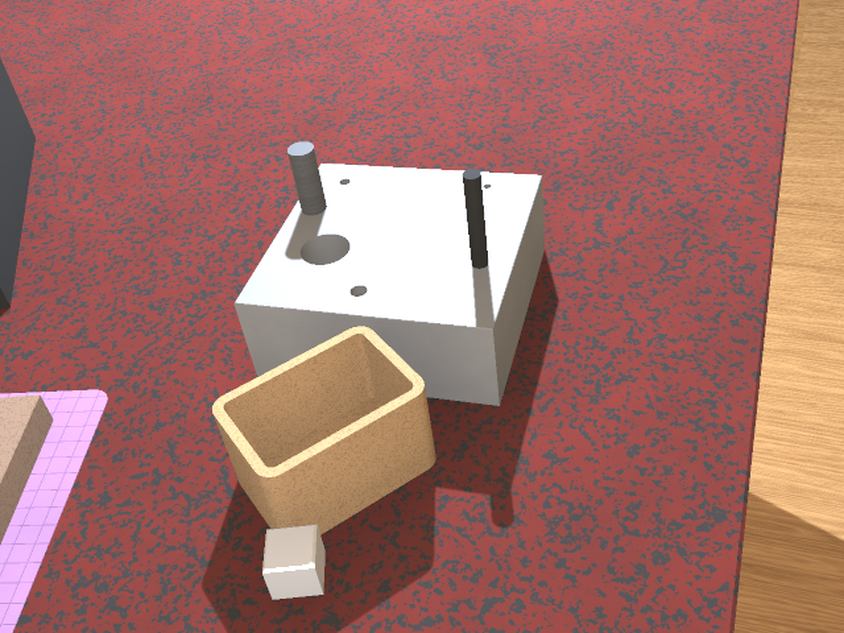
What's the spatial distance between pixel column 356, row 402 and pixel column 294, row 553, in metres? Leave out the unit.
0.11
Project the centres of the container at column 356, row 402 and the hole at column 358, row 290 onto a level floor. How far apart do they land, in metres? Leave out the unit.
0.08
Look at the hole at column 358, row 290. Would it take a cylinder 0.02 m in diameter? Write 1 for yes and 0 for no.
0
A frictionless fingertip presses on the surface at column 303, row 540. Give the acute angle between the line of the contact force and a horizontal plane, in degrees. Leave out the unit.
90
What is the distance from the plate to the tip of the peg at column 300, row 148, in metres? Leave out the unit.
0.04
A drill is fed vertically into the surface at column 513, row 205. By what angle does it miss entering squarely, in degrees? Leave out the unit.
0
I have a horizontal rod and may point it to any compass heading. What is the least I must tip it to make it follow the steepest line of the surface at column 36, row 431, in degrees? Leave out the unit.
90
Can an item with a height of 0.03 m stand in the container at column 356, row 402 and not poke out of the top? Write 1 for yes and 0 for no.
1
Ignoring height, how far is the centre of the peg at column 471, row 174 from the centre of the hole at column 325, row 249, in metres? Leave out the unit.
0.09
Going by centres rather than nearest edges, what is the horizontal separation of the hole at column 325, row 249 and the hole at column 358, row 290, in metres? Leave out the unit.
0.05
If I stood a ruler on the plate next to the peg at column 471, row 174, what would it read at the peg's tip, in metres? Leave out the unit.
0.06
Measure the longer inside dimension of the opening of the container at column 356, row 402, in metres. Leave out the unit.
0.08
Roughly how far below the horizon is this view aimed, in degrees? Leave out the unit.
41
